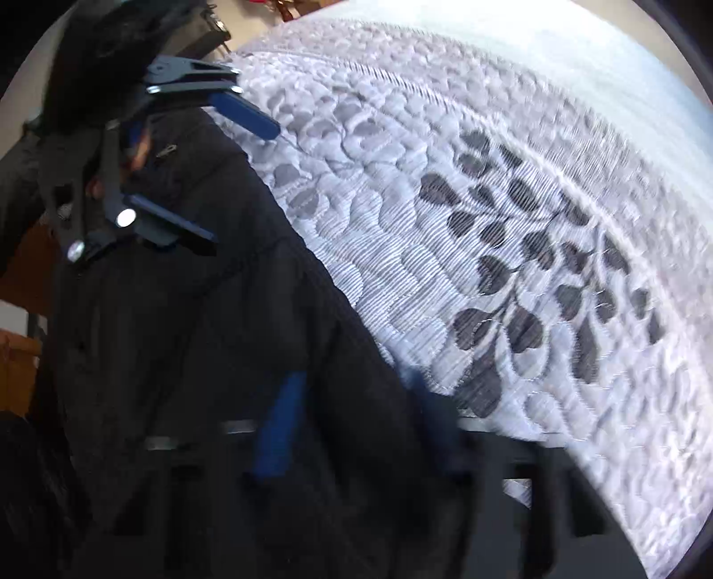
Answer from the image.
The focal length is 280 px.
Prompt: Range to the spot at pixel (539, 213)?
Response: approx. 91 mm

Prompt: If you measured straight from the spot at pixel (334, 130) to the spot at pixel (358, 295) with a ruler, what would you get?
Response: approx. 94 mm

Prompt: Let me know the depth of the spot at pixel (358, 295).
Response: approx. 98 mm

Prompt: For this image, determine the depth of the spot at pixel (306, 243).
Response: approx. 109 mm

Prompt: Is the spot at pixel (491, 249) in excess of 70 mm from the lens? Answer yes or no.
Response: yes

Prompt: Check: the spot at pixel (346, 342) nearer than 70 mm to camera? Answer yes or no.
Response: no

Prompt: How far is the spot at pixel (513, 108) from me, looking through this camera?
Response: approx. 109 mm

